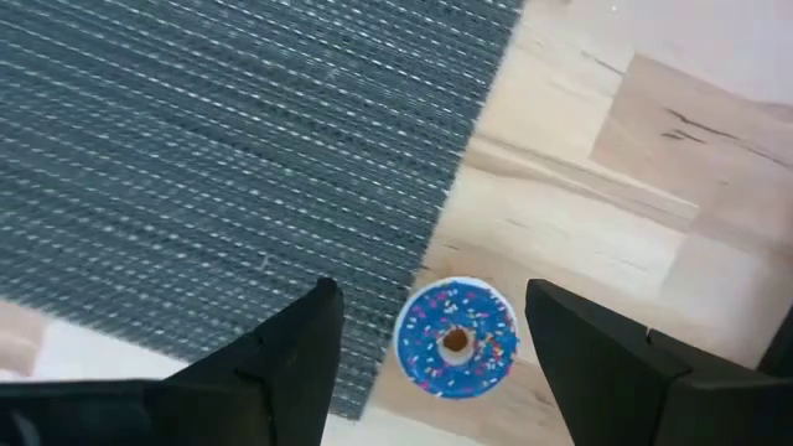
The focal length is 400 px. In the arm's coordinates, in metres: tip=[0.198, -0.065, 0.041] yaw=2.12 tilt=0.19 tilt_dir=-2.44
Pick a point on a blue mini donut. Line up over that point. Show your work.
Blue mini donut: at (455, 304)
Spot straight below the gripper: (430, 247)
Error right in the picture ~ 0.010 m
Error up in the picture ~ -0.019 m
Picture right, in the arm's axes = (cos(yaw), sin(yaw)) = (cos(2.12), sin(2.12)) = (-0.522, 0.853)
Picture up, in the arm's axes = (-sin(yaw), cos(yaw)) = (-0.853, -0.522)
Move = error right * picture right + error up * picture up = 0.010 * (-0.522, 0.853) + (-0.019) * (-0.853, -0.522) = (0.011, 0.018) m
New position = tip + move = (0.198, -0.065) + (0.011, 0.018) = (0.209, -0.047) m
Distance to move = sqrt(0.011**2 + 0.018**2) = 0.021 m
Already lined up (within 0.02 m)? 0.021 >= 0.02, so no
